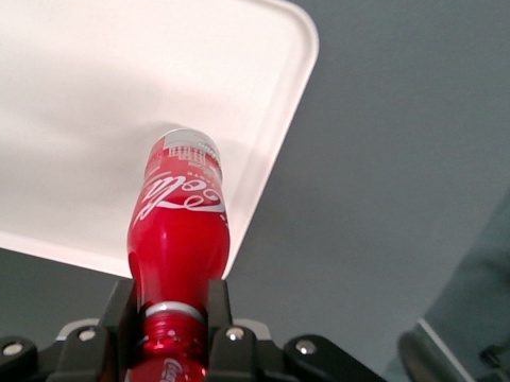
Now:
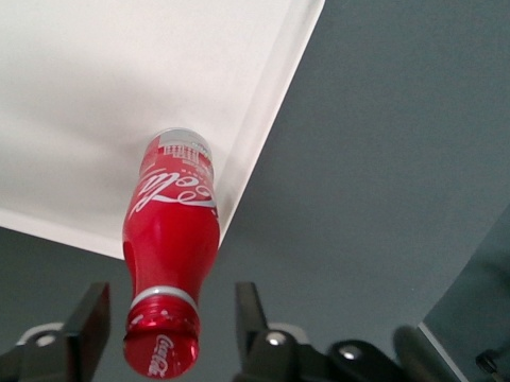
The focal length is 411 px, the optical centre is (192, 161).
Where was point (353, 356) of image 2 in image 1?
on the gripper
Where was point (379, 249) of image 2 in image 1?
[374, 260]
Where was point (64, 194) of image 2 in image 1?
[93, 218]
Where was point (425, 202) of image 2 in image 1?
[413, 217]
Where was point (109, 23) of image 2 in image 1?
[133, 73]
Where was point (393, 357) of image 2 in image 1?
[395, 358]
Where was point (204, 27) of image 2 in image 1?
[215, 73]
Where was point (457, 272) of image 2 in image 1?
[445, 278]
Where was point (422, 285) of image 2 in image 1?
[414, 291]
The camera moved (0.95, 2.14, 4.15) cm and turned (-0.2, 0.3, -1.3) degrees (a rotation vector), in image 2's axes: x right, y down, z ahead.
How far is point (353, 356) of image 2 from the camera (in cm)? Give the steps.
In image 1: it moves with the camera, so can't triangulate
Depth ≈ 9.6 cm
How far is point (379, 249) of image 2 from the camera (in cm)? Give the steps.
In image 1: (374, 260)
Lens distortion: small
With the camera's turn undone = (374, 260) rotated by (0.2, -0.3, 1.3) degrees = (369, 262)
Shift in y = 262 − 249 = 13 px
Pixels from centre = 262 − 161 = 101 px
Depth = (focal length × move down − pixels from centre × move ahead) ÷ shift = (411 × 2.14 − 101 × 4.15) ÷ 13 = (879.54 − 419.15) ÷ 13 = 460.39 ÷ 13 = 35.4 cm
